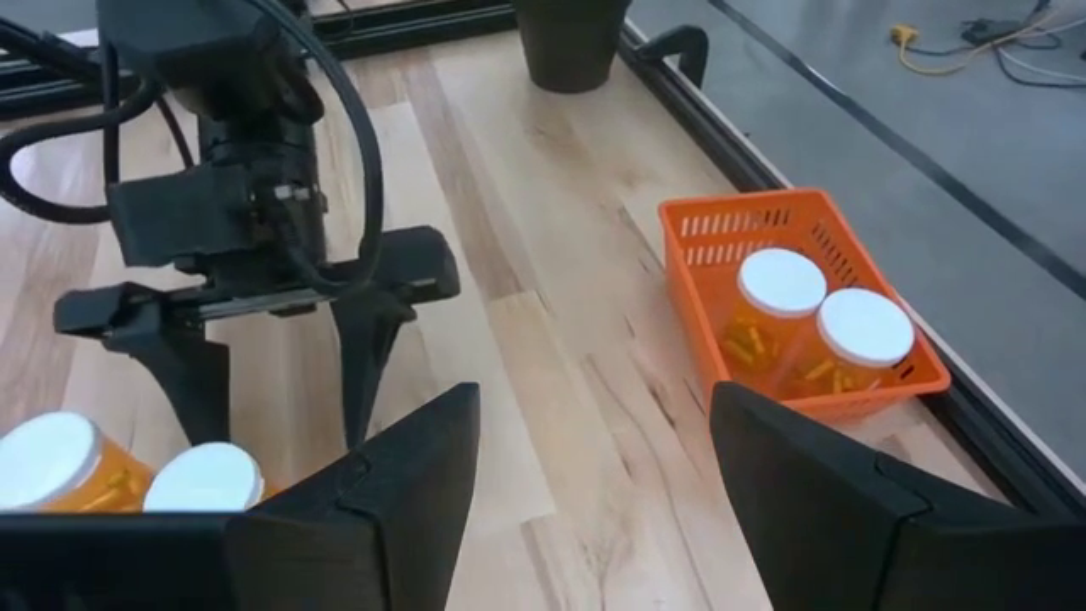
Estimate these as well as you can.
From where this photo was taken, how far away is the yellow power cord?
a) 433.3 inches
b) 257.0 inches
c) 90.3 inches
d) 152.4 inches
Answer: c
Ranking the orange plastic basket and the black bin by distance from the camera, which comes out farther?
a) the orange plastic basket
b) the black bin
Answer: b
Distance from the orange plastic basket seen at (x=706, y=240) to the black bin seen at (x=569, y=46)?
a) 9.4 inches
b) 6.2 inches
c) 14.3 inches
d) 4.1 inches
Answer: a
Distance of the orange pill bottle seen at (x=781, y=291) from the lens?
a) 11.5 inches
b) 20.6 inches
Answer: a
